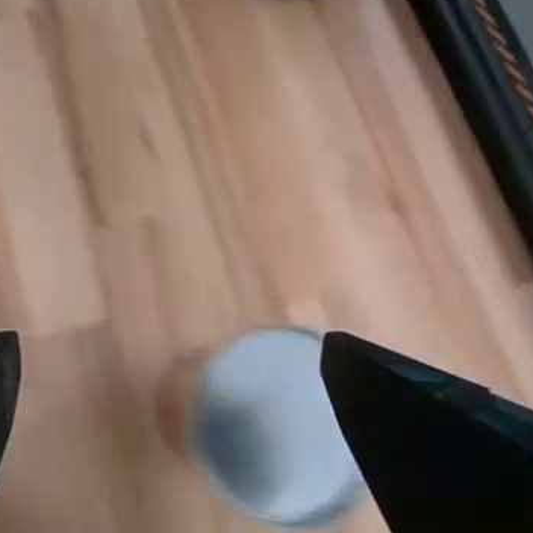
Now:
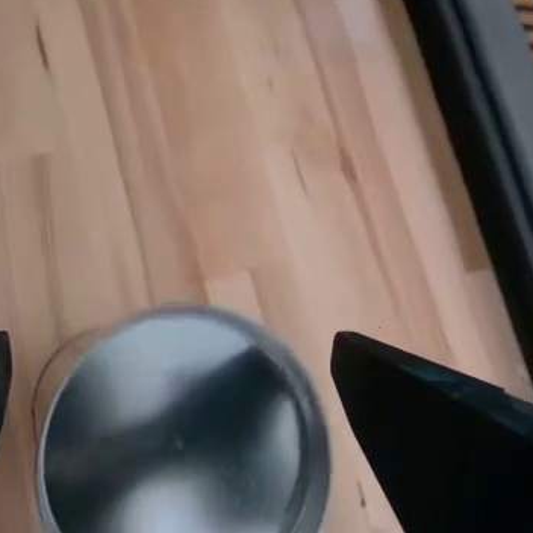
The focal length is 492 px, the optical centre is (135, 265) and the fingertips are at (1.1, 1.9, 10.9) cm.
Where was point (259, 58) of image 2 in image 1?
[316, 123]
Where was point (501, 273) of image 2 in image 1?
out of view
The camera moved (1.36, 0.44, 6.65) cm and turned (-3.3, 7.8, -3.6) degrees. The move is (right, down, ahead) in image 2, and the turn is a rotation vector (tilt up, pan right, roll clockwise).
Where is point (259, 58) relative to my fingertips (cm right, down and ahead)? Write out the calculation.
In image 1: (316, 123)
Lens distortion: small
Corrected for the turn = (316, 123) rotated by (3.3, -7.8, 3.6) degrees = (255, 108)
Disparity in y = 108 - 58 = 50 px
Pixels from centre = 108 - 265 = -157 px
Depth = (focal length * move down - pixels from centre * move ahead) / disparity = (492 * 0.44 - (-157) * 6.65) / 50 = (216.48 - (-1044.05)) / 50 = 1260.53 / 50 = 25.2 cm
Right of the camera = (x - centre x) * depth / focal length = (259 - 135) * 25.2 / 492 = 6.4 cm
Down from the camera = (y - centre y) * depth / focal length = (58 - 265) * 25.2 / 492 = -10.6 cm
From the fingertips = (right, down, depth) - fingertips = (6.4, -10.6, 25.2) - (1.1, 1.9, 10.9) = (5.3, -12.5, 14.3) cm
Would closing now pinch that exact spot? no
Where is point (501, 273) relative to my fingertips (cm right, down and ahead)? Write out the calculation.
In image 1: out of view, so can't triangulate
Depth: about 25.5 cm
Right of the camera: about 19.3 cm
Down from the camera: about 0.4 cm
From the fingertips = (right, down, depth) - fingertips = (19.3, 0.4, 25.5) - (1.1, 1.9, 10.9) = (18.2, -1.5, 14.6) cm
Would closing now pinch that exact spot? no
